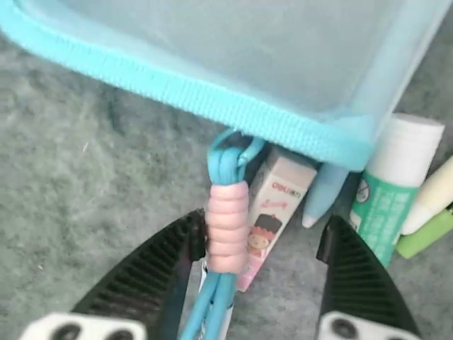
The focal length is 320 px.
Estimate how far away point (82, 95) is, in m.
0.130
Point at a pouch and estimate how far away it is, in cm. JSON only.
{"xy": [308, 76], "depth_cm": 13.0}
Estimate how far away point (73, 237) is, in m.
0.148
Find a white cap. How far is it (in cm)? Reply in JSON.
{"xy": [408, 143], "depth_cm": 12.4}
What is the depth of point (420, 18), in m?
0.122
